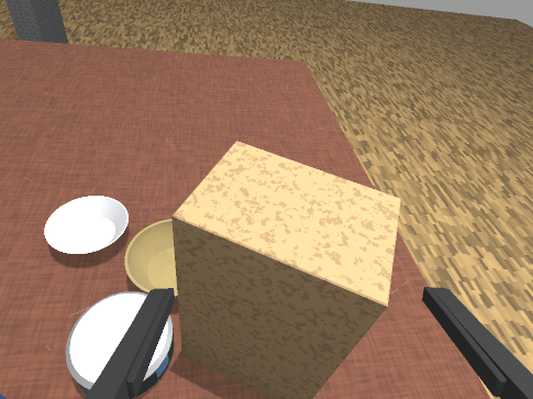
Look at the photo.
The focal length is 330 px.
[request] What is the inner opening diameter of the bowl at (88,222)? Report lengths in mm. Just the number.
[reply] 82
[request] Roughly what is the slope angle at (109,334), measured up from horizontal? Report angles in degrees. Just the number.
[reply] 0
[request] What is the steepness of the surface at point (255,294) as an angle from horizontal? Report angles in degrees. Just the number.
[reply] 90
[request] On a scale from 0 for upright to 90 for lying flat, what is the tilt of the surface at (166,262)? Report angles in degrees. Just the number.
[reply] 90
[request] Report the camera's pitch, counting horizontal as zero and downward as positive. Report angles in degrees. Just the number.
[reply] 44
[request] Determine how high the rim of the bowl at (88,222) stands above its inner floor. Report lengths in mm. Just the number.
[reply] 19
